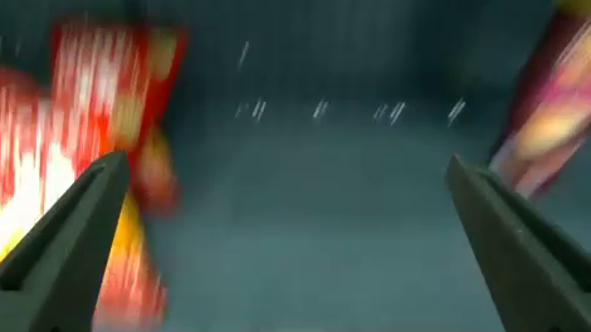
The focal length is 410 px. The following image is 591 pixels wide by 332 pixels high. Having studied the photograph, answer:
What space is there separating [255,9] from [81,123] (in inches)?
7.98

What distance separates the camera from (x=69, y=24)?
15.28 inches

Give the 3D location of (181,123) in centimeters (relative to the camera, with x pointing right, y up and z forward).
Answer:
(-12.9, 4.7, 45.6)

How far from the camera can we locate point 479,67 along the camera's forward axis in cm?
46.9

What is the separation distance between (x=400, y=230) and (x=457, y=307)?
80 mm

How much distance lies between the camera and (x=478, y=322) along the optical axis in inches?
11.74

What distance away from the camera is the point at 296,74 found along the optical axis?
444mm

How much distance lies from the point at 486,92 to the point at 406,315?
0.301 metres

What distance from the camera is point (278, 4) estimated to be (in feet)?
1.316

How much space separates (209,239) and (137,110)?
127mm

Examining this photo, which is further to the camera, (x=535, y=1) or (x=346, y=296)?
(x=535, y=1)

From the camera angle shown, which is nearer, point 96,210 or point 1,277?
point 1,277

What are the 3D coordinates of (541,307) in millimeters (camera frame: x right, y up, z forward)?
(51, -30, 90)

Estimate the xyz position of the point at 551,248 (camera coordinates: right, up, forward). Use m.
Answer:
(0.057, -0.019, 0.096)

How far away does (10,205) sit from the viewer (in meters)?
0.248

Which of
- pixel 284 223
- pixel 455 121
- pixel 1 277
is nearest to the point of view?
pixel 1 277

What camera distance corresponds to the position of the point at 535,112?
1.181 feet

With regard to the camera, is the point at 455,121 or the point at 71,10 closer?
the point at 71,10

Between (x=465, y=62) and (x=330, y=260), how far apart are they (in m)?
0.277

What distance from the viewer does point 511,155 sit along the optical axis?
1.269ft

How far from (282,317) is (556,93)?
277mm

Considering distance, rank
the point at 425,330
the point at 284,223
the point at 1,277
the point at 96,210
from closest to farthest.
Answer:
the point at 1,277, the point at 96,210, the point at 425,330, the point at 284,223

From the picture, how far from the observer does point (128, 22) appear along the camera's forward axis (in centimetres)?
39.2
